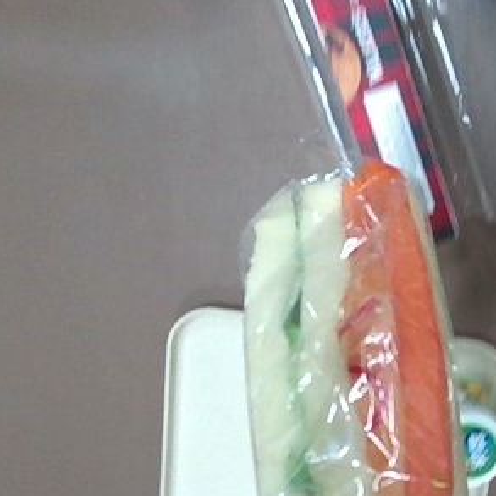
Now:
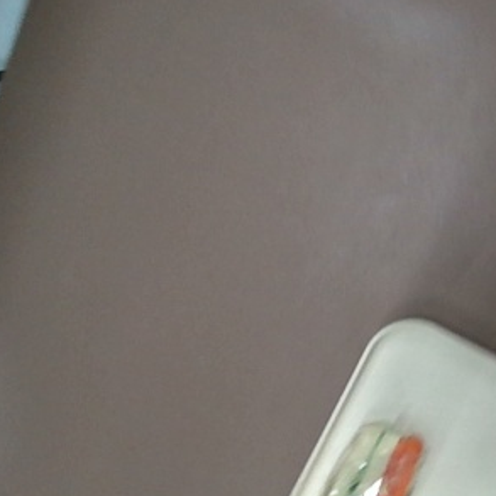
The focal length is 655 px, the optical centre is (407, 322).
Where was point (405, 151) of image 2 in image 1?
[131, 174]
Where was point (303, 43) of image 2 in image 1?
[8, 113]
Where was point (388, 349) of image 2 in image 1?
[188, 339]
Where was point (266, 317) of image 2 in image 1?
[80, 350]
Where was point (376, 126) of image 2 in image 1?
[99, 161]
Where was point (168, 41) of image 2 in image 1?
out of view
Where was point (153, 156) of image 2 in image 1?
out of view
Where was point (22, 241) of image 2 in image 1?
out of view
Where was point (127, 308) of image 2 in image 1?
out of view
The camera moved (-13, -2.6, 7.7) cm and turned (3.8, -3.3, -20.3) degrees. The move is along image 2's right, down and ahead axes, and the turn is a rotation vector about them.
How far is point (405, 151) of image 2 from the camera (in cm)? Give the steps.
In image 1: (131, 174)
Lens distortion: small
Corrected for the turn = (131, 174) rotated by (-3.8, 3.3, 20.3) degrees = (236, 144)
Disparity in x = 236 − 405 = -169 px
Pixels from centre = 236 − 407 = -171 px
Depth = (focal length × move right − pixels from centre × move ahead) / disparity = (655 × (-13) − (-171) × 7.7) / (-169) = (-8515 − (-1316.7)) / (-169) = -7198.3 / (-169) = 42.6 cm
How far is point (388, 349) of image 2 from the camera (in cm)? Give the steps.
In image 1: (188, 339)
Lens distortion: small
Corrected for the turn = (188, 339) rotated by (-3.8, 3.3, 20.3) degrees = (228, 312)
Disparity in x = 228 − 388 = -160 px
Pixels from centre = 228 − 407 = -179 px
Depth = (focal length × move right − pixels from centre × move ahead) / disparity = (655 × (-13) − (-179) × 7.7) / (-160) = (-8515 − (-1378.3)) / (-160) = -7136.7 / (-160) = 44.6 cm
